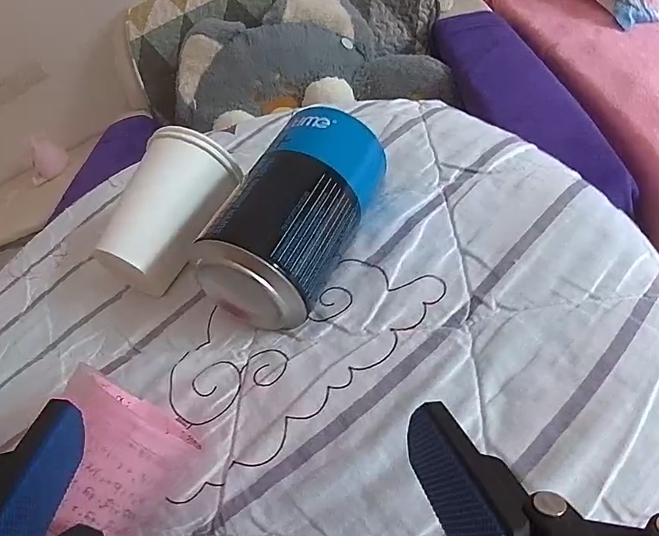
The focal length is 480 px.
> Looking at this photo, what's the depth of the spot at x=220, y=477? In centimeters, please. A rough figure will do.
19 cm
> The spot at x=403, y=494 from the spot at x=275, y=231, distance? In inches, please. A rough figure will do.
5 in
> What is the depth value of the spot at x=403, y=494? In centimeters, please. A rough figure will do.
16 cm
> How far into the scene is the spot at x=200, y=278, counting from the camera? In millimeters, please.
231 mm
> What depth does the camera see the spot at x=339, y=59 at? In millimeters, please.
814 mm
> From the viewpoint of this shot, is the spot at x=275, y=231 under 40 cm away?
Yes
